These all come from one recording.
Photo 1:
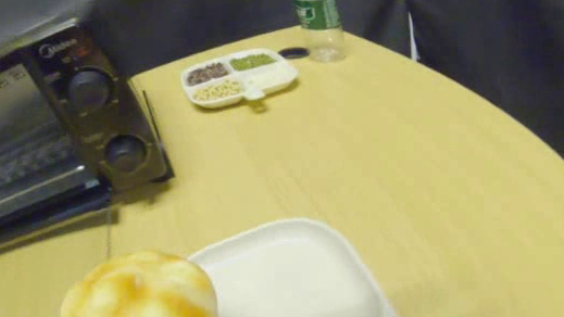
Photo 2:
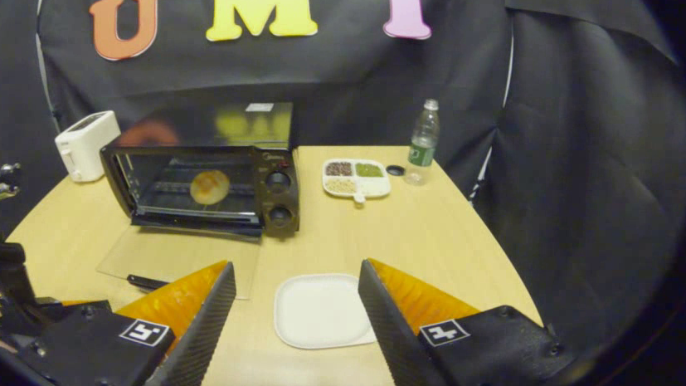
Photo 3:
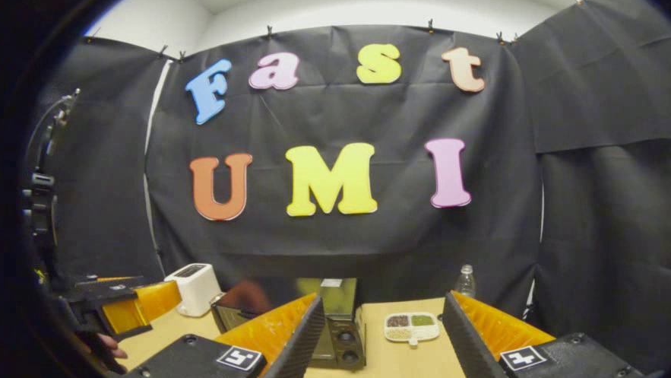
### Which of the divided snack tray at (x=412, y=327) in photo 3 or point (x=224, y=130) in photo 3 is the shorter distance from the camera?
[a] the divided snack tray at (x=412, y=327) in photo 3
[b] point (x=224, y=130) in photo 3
a

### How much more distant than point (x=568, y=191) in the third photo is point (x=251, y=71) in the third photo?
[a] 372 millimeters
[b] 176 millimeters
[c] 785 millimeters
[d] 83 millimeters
a

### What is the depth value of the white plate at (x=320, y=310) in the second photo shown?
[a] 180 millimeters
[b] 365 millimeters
b

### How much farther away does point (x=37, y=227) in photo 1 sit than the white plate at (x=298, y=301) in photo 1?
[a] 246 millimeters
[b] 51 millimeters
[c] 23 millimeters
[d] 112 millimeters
b

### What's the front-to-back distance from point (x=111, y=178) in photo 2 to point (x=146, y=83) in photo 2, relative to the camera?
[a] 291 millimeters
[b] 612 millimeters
a

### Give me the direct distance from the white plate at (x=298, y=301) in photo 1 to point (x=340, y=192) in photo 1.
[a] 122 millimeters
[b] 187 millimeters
a

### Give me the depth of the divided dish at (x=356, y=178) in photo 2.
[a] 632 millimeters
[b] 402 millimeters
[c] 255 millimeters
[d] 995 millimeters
a

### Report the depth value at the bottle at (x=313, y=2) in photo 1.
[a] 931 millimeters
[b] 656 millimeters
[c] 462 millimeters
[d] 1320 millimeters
c

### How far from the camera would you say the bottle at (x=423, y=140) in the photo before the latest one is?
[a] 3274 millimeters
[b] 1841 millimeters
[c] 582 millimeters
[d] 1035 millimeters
c

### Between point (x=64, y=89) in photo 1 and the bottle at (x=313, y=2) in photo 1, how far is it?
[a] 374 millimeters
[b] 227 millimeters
a

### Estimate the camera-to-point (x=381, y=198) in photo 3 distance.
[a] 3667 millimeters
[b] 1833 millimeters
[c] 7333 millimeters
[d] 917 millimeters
d

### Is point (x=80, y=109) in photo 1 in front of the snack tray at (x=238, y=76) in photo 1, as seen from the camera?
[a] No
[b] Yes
b

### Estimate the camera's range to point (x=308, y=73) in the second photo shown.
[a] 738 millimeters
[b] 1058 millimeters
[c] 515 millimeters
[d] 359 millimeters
a

